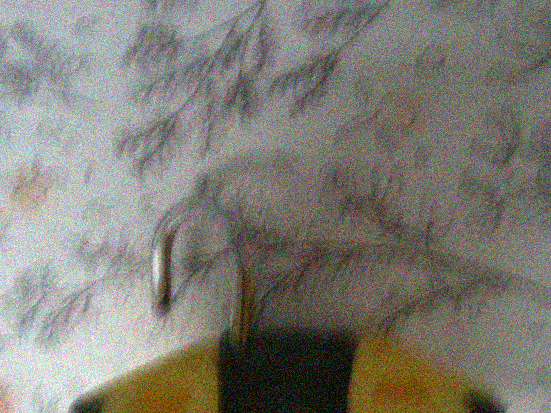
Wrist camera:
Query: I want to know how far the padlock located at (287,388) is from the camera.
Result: 7.7 cm
